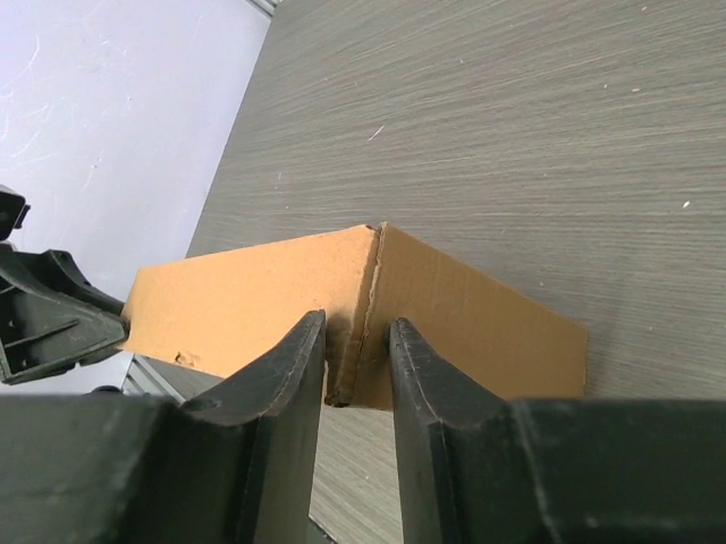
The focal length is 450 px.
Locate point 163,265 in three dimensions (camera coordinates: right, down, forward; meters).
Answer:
(-0.132, -0.004, 0.290)

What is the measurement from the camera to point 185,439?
0.041m

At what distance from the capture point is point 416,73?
1.495ft

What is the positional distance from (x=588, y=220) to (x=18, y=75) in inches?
31.21

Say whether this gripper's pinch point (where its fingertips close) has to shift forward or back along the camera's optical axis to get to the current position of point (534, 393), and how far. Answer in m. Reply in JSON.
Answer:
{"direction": "forward", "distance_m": 0.054}

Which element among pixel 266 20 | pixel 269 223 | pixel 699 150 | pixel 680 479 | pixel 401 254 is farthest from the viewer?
pixel 266 20

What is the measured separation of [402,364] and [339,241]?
0.065 metres

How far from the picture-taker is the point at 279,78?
71.3 centimetres

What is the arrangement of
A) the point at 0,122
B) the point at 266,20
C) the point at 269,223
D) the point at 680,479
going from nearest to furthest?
the point at 680,479 < the point at 269,223 < the point at 0,122 < the point at 266,20

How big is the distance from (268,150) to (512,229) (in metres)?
0.449

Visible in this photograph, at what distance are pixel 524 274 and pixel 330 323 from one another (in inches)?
7.85

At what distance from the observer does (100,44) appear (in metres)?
0.707

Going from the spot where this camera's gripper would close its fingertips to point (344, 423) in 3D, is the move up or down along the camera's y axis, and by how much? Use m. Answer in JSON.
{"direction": "down", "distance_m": 0.114}

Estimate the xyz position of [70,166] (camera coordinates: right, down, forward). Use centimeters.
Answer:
(-46.9, -16.9, 70.2)

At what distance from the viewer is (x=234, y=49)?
0.840 metres

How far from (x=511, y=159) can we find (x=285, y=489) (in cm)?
31.7

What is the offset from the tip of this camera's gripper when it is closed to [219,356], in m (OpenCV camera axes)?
(-0.061, 0.019, 0.045)

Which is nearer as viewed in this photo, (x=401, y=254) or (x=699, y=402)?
(x=699, y=402)

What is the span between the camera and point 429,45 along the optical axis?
1.488 ft

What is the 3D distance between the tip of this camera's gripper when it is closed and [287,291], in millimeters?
35

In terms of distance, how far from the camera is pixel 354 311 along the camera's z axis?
0.138 metres

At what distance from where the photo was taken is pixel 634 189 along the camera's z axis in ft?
0.872

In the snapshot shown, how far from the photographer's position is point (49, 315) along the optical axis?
0.303 meters

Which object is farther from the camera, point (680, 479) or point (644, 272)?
point (644, 272)

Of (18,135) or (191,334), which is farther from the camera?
(18,135)

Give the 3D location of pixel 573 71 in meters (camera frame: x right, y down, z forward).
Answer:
(0.152, -0.146, 0.321)

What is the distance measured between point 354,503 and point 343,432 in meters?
0.057
